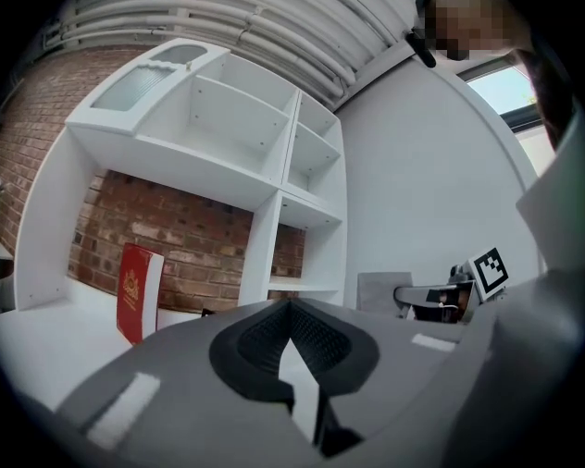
Prompt: Guess how far the cloth near (x=382, y=293) is from the lens.
Response: 215 mm

Prompt: Guess how far the spot at (x=237, y=110) is from the lens.
Response: 405 mm

Prompt: Guess how far the spot at (x=280, y=178) is from the lens.
Response: 379 mm

Prompt: Guess how far the spot at (x=185, y=290) is from the lens.
Response: 437 mm

